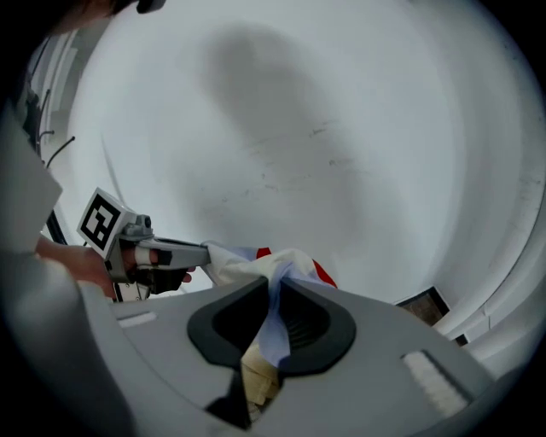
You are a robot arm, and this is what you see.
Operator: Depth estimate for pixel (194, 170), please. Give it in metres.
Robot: 0.329 m.
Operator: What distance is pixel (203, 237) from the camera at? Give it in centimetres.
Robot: 42.2 cm.
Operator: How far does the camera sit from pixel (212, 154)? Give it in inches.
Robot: 12.1 in.
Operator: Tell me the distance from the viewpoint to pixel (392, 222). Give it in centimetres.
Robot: 32.3 cm.
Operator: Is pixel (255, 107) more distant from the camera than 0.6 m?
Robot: No.
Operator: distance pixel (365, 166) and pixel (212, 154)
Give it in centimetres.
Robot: 39.9 cm.
